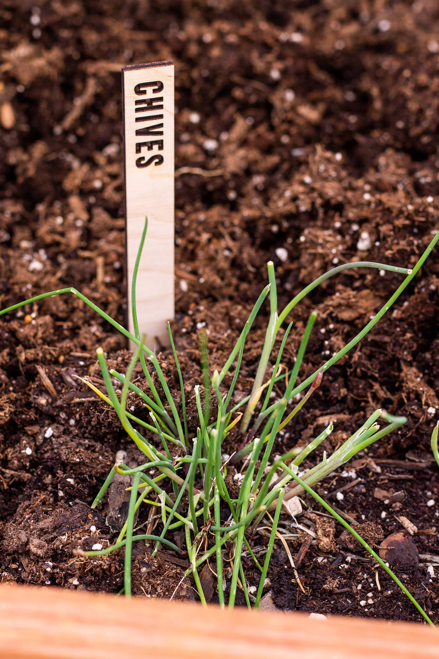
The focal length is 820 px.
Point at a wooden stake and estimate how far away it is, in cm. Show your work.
Pixel: (149, 194)
Edges: (147, 65), (153, 348)
Apparent span = √((153 - 147)² + (348 - 65)²) = 283 px
True span ≈ 10.9 cm
Distance from the camera = focal length × true span / apparent span = 820 × 10.9 / 283 = 31.6 cm
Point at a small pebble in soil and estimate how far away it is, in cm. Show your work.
Pixel: (399, 550)
Edges: (382, 541), (418, 561)
Apparent span = √((418 - 382)² + (561 - 541)²) = 41 px
True span ≈ 1.5 cm
Distance from the camera = focal length × true span / apparent span = 820 × 1.5 / 41 = 30.0 cm
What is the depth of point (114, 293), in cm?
37.7
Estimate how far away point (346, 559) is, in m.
0.294
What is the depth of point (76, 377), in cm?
33.1
